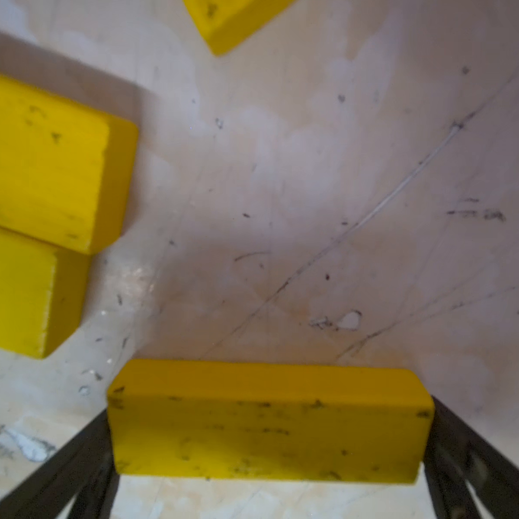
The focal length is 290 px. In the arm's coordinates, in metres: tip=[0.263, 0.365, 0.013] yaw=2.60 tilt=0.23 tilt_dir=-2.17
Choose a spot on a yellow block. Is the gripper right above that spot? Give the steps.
Yellow block: pixel (267, 433)
Where the gripper would land: (265, 423)
Gap right in the image ≈ 0.000 m
Gap up in the image ≈ 0.008 m, after correcting for the viewing angle (in raw pixels, the point is below the landing spot)
Image right, in the arm's axes = (cos(yaw), sin(yaw)) = (cos(2.60), sin(2.60)) = (-0.857, 0.516)
Image up, in the arm's axes = (-sin(yaw), cos(yaw)) = (-0.516, -0.857)
Move = gap right · image right + gap up · image up = 0.000 · (-0.857, 0.516) + 0.008 · (-0.516, -0.857) = (-0.004, -0.007) m
Goal = tip + move = (0.263, 0.365) + (-0.004, -0.007) = (0.259, 0.358) m
Distance to move = √((-0.004)² + (-0.007)²) = 0.008 m
Lined up (within 0.02 m)? 0.008 < 0.02, so yes
